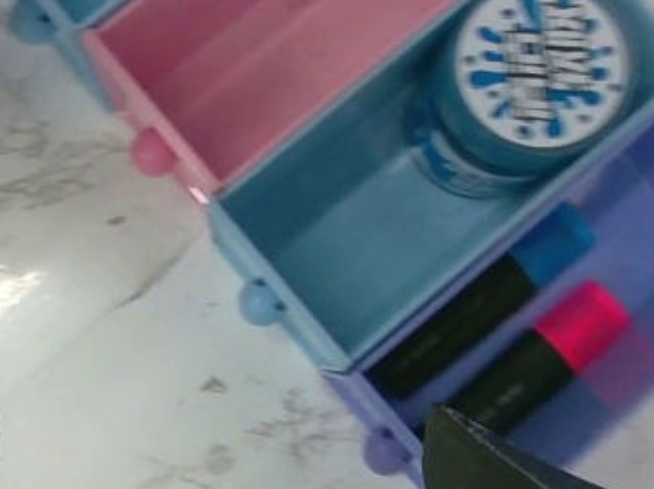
How far does the point at (8, 43) lie from the point of view of this shot?
337 mm
camera to the point at (250, 128) distance pls
340 mm
What is the direct line distance between the point at (498, 358) and the point at (326, 358)?
81 mm
Compute the depth of the point at (177, 6) in camera coordinates.
297 mm
Looking at this photo, what's the depth of the point at (140, 480)?
312 mm
the depth at the point at (326, 358)?
289 mm
